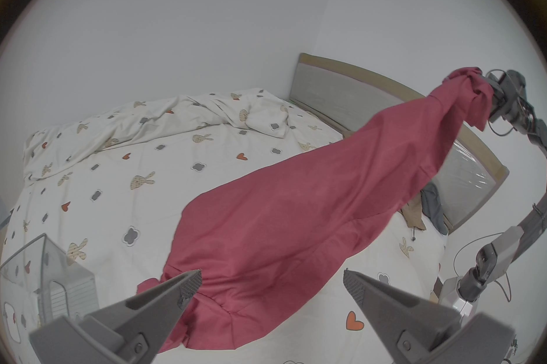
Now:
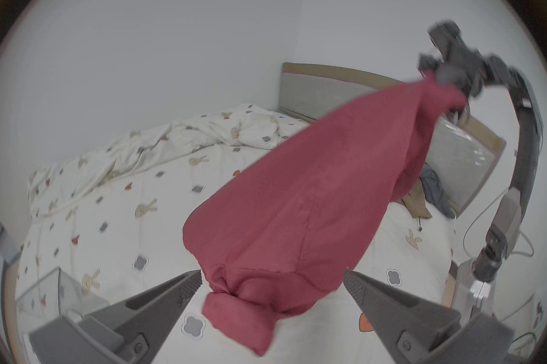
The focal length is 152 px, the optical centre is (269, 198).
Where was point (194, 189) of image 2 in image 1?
[194, 167]
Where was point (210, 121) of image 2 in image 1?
[219, 100]
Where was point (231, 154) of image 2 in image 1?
[236, 136]
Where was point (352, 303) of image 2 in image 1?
[346, 301]
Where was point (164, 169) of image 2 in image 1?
[166, 142]
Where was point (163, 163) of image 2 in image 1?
[165, 137]
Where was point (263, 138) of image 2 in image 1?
[271, 125]
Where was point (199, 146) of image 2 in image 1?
[204, 124]
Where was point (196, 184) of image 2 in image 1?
[197, 161]
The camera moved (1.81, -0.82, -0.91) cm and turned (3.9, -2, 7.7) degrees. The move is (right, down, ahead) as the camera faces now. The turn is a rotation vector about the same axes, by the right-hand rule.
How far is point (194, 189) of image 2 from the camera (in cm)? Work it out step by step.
In image 1: (194, 167)
Lens distortion: too large to triangulate
Depth by eye ≈ 45.9 cm
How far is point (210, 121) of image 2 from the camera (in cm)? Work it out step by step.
In image 1: (219, 100)
Lens distortion: too large to triangulate
Depth by eye ≈ 67.2 cm
